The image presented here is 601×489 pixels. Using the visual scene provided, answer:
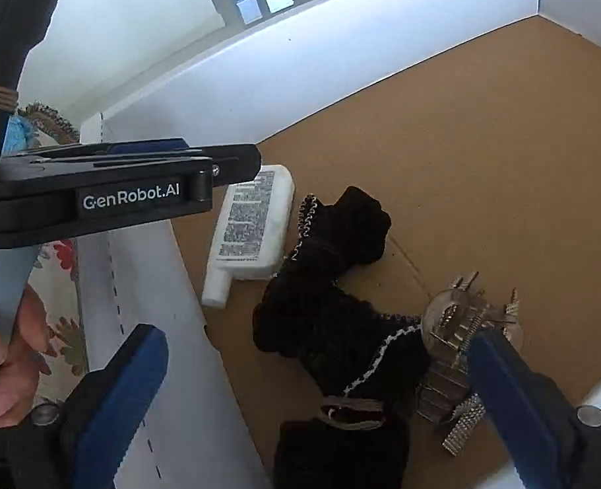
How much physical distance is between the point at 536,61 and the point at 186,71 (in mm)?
292

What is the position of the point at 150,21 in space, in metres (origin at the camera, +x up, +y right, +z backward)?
(0.991, -0.692, -1.547)

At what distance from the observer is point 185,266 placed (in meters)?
0.255

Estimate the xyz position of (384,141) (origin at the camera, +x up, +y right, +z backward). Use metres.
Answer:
(0.074, 0.060, -0.282)

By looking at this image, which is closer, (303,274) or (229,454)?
(229,454)

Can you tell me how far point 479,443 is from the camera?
0.159 m

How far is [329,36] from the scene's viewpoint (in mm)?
267

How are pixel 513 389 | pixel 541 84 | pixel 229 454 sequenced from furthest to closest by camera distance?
pixel 541 84 > pixel 229 454 > pixel 513 389

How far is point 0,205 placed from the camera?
78 mm

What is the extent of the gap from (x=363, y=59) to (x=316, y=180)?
0.108 metres

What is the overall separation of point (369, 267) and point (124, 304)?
0.441ft

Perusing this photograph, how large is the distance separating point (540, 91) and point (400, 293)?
20.8 centimetres

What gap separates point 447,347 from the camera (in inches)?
6.12

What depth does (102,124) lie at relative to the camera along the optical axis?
235 mm

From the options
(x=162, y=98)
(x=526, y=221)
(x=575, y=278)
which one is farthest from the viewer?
(x=162, y=98)

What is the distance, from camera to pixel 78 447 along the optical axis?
0.064 meters

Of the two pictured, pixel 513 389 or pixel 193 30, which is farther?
pixel 193 30

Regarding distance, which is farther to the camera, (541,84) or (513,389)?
(541,84)

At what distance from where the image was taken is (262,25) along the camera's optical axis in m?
0.247

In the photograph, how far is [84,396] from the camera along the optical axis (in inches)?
3.09

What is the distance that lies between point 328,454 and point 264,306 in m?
0.074

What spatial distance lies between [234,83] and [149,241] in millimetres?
123

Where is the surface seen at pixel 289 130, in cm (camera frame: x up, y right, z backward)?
(9.0, -0.9, -31.3)
